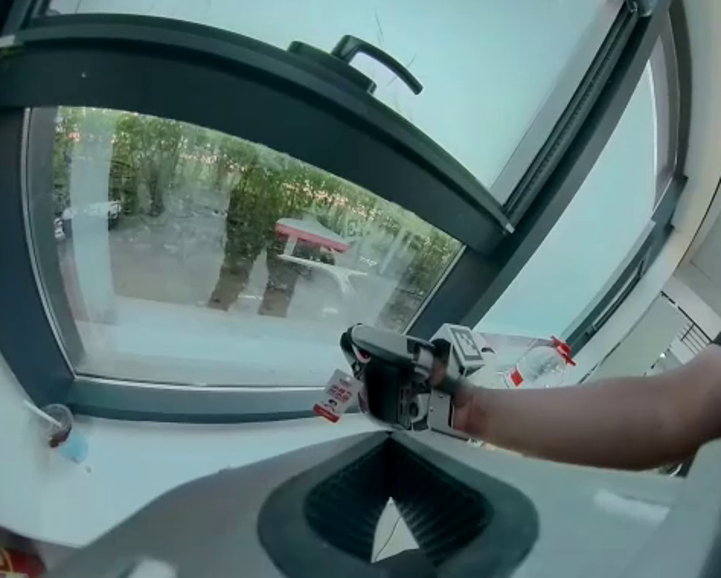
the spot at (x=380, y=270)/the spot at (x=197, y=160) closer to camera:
The spot at (x=197, y=160)
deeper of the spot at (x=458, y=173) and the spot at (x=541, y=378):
The spot at (x=541, y=378)
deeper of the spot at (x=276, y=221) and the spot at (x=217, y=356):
The spot at (x=217, y=356)
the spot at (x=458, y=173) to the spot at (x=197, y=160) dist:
406 millimeters
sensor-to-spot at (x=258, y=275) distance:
447 millimeters
